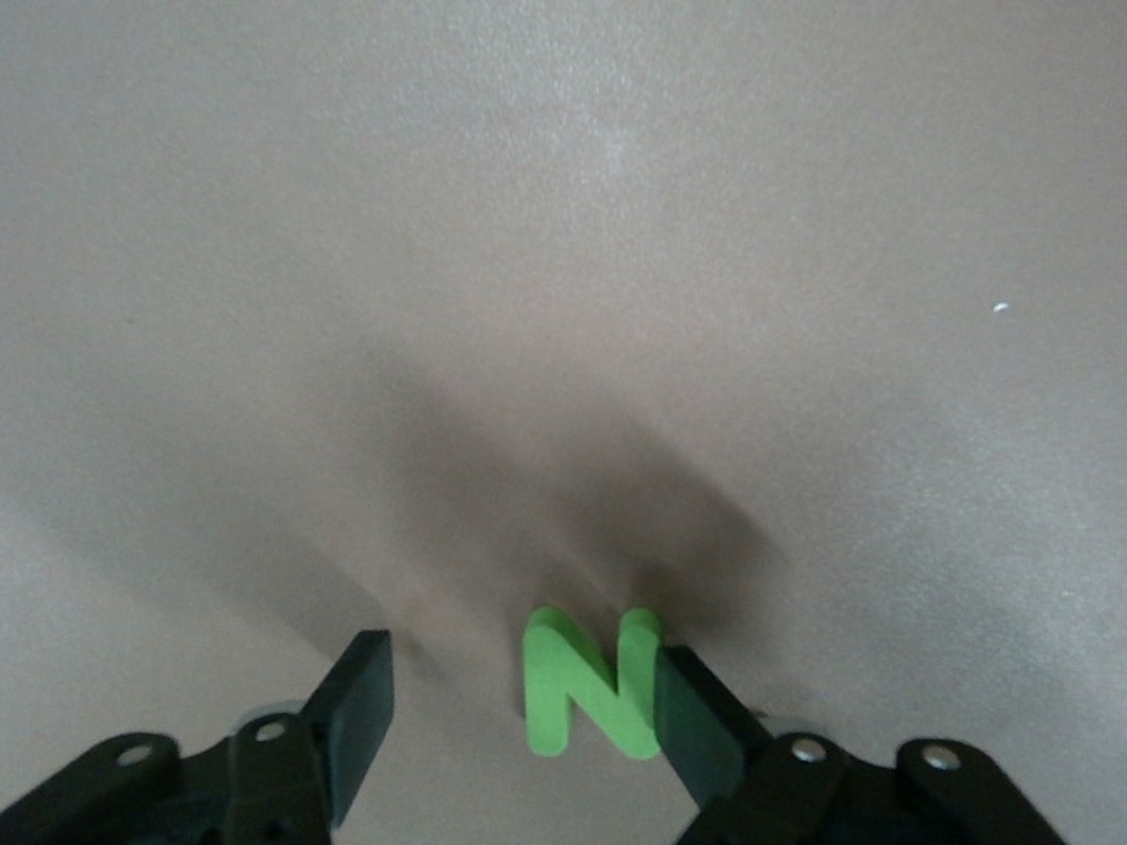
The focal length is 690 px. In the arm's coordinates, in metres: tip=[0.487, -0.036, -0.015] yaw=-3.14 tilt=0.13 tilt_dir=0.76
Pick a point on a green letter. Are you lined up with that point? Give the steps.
Green letter: at (566, 668)
Where the gripper would land: (526, 688)
Gap right in the picture ≈ 0.012 m
Gap up in the picture ≈ 0.013 m
Picture right, in the arm's axes = (cos(yaw), sin(yaw)) = (cos(-3.14), sin(-3.14)) = (-1.000, -0.002)
Picture up, in the arm's axes = (-sin(yaw), cos(yaw)) = (0.002, -1.000)
Move = gap right × picture right + gap up × picture up = 0.012 × (-1.000, -0.002) + 0.013 × (0.002, -1.000) = (-0.012, -0.013) m
Target = tip + move = (0.487, -0.036) + (-0.012, -0.013) = (0.475, -0.049) m
Distance to move = √((-0.012)² + (-0.013)²) = 0.018 m
Lined up (within 0.02 m)? 0.018 < 0.02, so yes
